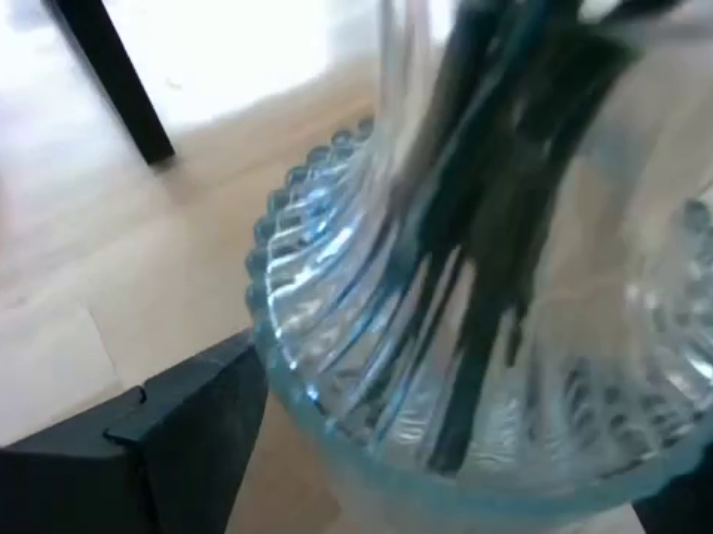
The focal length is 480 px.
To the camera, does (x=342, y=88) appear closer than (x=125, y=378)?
No

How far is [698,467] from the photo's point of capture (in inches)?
2.65

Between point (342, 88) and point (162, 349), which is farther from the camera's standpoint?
point (342, 88)

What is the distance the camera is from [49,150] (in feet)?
0.662

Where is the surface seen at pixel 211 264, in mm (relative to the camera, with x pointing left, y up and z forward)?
(48, 1, 165)

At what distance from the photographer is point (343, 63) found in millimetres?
225

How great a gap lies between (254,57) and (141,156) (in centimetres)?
7.5

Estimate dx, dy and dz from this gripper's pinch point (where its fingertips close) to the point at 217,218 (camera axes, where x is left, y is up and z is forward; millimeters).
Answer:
(67, 37, 68)

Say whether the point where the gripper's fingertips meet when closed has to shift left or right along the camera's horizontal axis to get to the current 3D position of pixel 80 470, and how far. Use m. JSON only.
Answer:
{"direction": "left", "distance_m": 0.046}

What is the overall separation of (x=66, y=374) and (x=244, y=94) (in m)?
0.134

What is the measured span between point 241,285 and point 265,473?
60mm

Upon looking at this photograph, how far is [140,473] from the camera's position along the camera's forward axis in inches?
2.40

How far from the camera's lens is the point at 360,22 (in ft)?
0.798

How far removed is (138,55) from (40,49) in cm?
5.0

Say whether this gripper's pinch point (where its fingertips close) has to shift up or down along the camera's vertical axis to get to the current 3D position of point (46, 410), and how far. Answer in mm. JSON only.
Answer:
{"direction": "down", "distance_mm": 20}

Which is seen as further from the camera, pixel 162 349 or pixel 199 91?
pixel 199 91

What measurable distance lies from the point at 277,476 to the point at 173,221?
0.099 m

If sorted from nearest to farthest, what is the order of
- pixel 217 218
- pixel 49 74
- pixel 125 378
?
pixel 125 378 → pixel 217 218 → pixel 49 74

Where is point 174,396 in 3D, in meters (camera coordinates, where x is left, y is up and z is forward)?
(0.027, -0.019, 0.073)

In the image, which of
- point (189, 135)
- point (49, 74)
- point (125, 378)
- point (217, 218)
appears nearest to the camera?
point (125, 378)

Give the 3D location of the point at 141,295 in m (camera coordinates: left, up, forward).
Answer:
(0.069, -0.009, 0.160)

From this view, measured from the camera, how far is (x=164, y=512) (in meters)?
0.067

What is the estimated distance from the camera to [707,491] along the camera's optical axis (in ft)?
0.218

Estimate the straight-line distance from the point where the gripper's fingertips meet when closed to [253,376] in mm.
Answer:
40

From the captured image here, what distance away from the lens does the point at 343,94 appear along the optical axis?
0.213 m

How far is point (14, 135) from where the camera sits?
0.683ft

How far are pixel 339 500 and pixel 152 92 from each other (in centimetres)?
18.9
